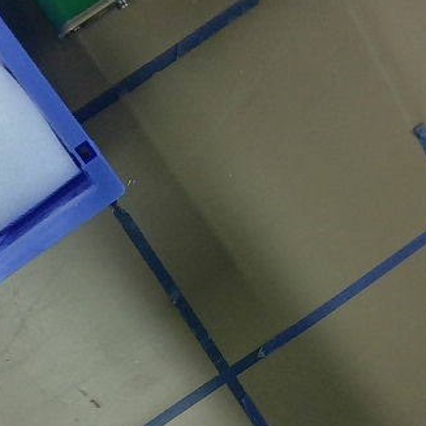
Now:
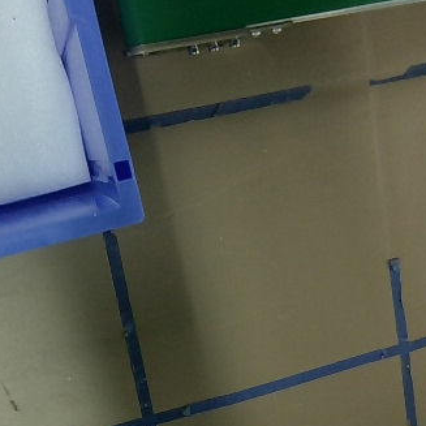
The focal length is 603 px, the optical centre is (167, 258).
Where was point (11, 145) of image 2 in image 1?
out of view
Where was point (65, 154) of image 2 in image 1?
[46, 155]
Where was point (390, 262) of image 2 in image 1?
[415, 130]
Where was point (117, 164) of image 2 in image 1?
[78, 149]
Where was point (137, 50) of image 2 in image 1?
[66, 28]
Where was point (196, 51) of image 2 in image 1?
[124, 4]
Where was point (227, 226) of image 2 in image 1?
[231, 161]
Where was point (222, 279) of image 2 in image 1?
[246, 215]
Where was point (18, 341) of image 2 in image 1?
[77, 344]
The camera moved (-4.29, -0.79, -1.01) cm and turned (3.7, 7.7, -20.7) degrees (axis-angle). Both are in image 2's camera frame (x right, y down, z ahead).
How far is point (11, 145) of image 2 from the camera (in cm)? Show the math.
Match in image 1: out of view, so can't triangulate
Depth ≈ 41.5 cm
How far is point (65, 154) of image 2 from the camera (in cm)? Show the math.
Match in image 1: (46, 155)
Lens distortion: small
With the camera's turn undone = (46, 155) rotated by (-3.7, -7.7, 20.7) degrees = (1, 140)
Shift in x = 1 − 65 = -64 px
Pixels from centre = 1 − 167 = -166 px
Depth = (focal length × move right − pixels from centre × move ahead) / shift = (603 × (-4.29) − (-166) × (-1.01)) / (-64) = (-2586.87 − 167.66) / (-64) = -2754.53 / (-64) = 43.0 cm
